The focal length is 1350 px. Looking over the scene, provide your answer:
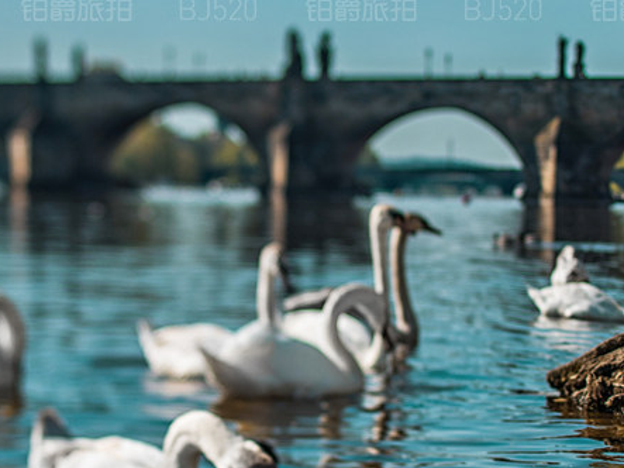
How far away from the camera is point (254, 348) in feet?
39.5

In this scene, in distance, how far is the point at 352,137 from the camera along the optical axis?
10.5 metres

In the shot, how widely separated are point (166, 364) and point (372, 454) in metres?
5.37

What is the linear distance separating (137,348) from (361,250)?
414 centimetres

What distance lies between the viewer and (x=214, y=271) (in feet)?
77.8

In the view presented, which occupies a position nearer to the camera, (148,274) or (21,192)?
(148,274)

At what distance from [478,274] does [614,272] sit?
1631 millimetres

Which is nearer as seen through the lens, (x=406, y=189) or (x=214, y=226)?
(x=406, y=189)

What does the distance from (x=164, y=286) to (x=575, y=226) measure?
58.8ft

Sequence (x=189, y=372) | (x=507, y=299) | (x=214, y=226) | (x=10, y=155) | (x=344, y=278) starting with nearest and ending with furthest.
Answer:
(x=507, y=299)
(x=189, y=372)
(x=344, y=278)
(x=214, y=226)
(x=10, y=155)

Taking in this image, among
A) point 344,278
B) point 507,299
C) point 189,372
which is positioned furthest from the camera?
point 344,278

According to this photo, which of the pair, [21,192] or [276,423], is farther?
[21,192]

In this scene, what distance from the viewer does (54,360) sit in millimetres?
15310

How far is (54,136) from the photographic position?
3102 inches

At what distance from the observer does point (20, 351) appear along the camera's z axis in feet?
46.0

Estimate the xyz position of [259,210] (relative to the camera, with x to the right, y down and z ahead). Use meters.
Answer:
(-1.53, -0.67, 40.07)

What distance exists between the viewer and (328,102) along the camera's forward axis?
34.5 feet

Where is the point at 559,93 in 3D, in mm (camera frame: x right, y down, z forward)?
(678, -381, 3707)

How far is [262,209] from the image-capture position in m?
37.9

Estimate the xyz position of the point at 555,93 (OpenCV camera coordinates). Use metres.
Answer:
(0.67, -0.38, 3.72)

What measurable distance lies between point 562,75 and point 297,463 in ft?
18.9

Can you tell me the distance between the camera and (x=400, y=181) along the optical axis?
17.8 ft

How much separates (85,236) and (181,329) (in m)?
24.5
